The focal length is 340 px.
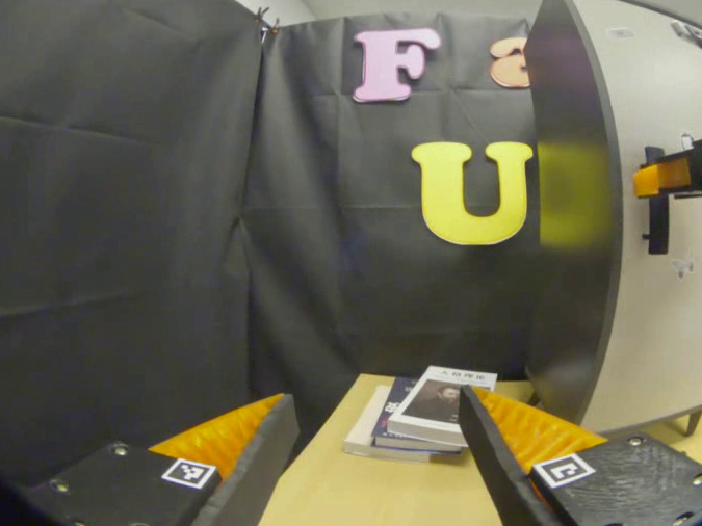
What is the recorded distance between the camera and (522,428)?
0.10m

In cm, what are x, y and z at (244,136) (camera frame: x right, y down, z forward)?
(-33.7, -43.7, 92.7)

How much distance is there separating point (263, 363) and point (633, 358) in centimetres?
96.6

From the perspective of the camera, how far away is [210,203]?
2.704ft

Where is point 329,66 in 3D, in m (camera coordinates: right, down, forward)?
(-0.084, -0.726, 0.907)

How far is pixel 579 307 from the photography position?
0.43m

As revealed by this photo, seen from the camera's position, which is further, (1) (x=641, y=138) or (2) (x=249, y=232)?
(2) (x=249, y=232)

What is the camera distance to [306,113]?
0.92 m

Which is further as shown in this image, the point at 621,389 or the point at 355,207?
the point at 355,207

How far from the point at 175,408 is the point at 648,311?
98.2cm

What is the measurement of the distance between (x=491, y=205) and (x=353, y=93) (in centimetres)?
57.6

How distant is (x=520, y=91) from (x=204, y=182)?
97.6 cm

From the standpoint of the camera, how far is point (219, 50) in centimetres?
78.1

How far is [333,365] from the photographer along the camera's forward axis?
3.168ft

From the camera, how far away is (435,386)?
0.68 meters

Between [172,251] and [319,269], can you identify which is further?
[319,269]

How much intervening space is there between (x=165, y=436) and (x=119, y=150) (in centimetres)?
78.6

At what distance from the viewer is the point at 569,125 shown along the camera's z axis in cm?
42.3

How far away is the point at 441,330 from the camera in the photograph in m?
0.89

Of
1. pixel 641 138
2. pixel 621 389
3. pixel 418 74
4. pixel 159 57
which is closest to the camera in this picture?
pixel 641 138

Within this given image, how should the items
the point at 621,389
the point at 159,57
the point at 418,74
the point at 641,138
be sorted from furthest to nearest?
the point at 418,74 → the point at 159,57 → the point at 621,389 → the point at 641,138

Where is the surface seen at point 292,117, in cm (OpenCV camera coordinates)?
(-18.5, -49.6, 91.2)

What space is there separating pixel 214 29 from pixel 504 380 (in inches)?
60.97
